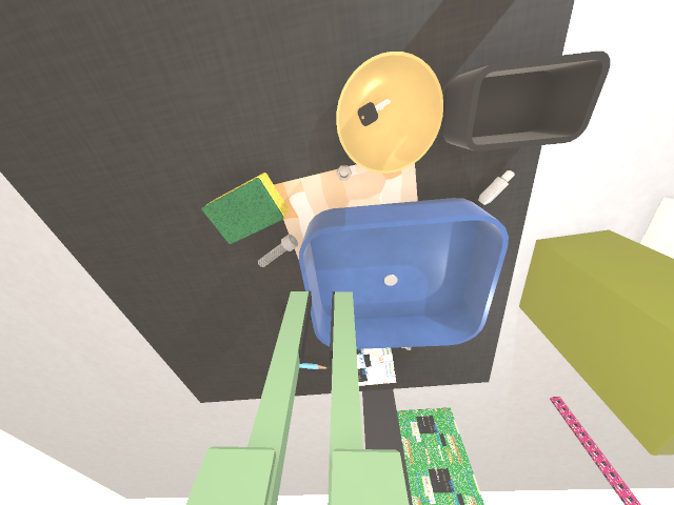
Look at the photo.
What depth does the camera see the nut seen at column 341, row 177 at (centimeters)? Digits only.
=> 34.1
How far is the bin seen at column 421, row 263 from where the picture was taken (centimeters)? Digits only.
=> 41.8
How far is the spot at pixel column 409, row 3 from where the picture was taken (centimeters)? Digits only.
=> 25.6
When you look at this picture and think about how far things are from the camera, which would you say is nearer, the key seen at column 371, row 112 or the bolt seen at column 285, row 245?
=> key
